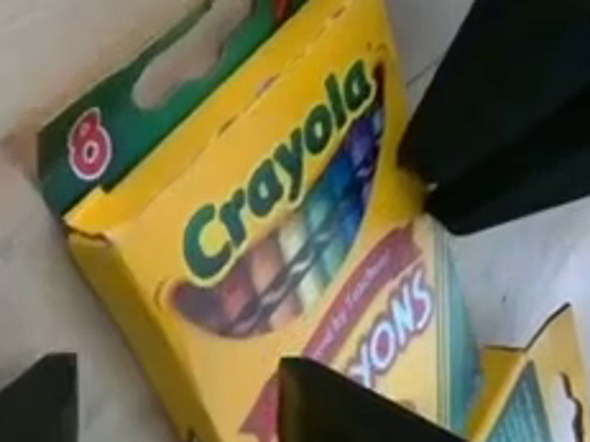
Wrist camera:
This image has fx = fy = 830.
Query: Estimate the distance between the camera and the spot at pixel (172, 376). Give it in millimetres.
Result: 119
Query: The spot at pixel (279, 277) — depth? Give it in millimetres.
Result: 130
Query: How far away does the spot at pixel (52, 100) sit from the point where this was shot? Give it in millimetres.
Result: 104
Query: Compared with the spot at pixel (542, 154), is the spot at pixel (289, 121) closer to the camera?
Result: Yes.
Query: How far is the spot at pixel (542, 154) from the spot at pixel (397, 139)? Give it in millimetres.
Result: 26
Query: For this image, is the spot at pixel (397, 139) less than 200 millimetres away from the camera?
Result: Yes.
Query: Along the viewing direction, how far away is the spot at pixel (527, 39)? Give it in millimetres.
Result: 143
